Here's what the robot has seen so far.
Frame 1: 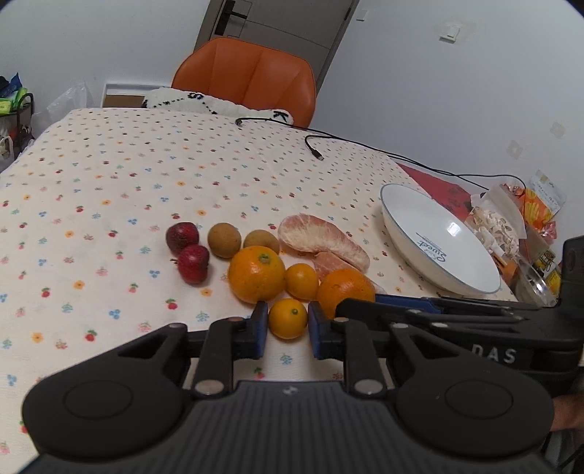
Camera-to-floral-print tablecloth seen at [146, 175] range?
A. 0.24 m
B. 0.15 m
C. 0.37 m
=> A.
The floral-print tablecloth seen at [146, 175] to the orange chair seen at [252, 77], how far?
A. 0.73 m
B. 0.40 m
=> A.
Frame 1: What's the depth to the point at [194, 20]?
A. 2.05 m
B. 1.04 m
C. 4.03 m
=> B.
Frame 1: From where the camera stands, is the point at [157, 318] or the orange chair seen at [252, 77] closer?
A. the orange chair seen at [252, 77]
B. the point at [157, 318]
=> B.
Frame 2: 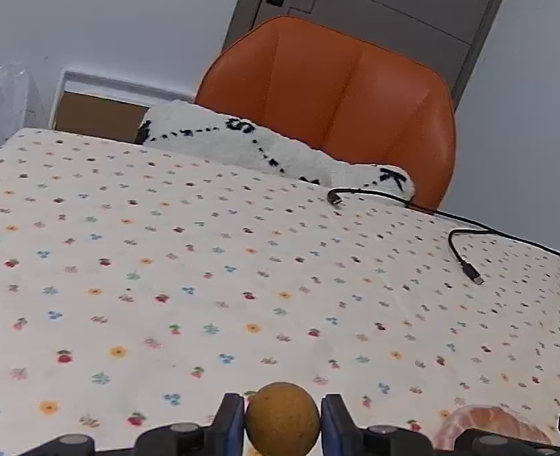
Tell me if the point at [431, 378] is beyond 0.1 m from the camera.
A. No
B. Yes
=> B.
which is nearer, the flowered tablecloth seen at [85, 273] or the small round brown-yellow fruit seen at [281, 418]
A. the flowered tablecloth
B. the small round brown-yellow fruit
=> B.
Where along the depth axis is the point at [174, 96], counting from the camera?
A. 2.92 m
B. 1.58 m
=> B.
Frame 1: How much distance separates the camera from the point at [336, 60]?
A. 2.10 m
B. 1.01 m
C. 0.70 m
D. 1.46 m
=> D.
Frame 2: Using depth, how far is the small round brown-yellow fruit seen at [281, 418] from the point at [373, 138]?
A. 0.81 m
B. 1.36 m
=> A.
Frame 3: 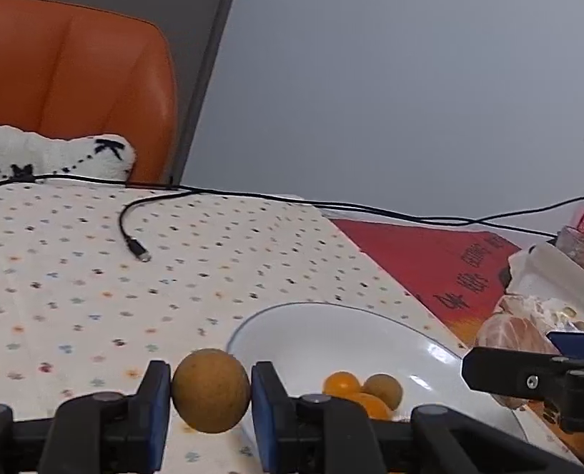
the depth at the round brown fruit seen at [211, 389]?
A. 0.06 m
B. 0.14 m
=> B.
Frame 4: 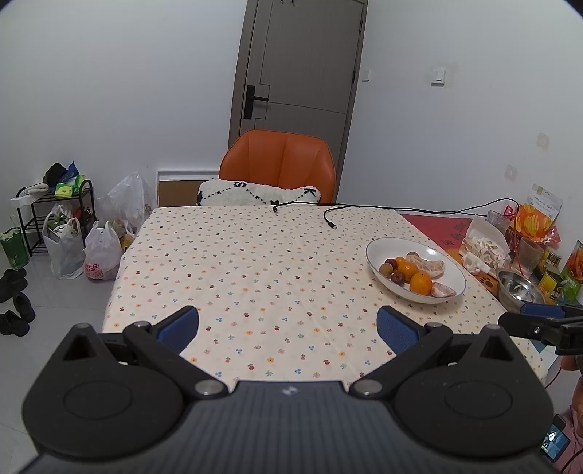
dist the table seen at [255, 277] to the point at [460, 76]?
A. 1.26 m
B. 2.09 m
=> A.
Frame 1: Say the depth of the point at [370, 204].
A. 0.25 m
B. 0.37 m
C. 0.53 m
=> B.
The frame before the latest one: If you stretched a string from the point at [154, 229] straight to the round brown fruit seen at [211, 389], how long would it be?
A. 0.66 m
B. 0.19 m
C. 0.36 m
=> C.
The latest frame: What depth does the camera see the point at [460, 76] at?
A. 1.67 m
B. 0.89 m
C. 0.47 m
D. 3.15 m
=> B.
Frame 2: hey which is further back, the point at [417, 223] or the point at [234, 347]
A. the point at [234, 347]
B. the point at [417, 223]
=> B.
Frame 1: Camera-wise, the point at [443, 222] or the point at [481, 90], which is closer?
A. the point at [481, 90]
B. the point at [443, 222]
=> B.
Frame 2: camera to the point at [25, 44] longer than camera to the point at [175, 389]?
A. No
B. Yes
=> B.
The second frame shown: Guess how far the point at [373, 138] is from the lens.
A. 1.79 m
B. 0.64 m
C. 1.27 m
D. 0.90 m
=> D.
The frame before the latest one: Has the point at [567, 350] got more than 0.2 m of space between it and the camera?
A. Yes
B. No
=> A.
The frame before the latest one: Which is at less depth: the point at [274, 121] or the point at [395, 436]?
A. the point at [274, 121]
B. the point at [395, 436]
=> B.
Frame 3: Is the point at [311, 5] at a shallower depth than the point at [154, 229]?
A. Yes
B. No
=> B.
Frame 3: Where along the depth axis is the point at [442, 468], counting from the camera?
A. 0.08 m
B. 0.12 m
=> A.
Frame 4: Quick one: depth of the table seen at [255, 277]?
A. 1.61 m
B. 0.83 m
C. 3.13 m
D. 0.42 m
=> D.
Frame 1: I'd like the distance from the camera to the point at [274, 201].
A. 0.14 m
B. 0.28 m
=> B.
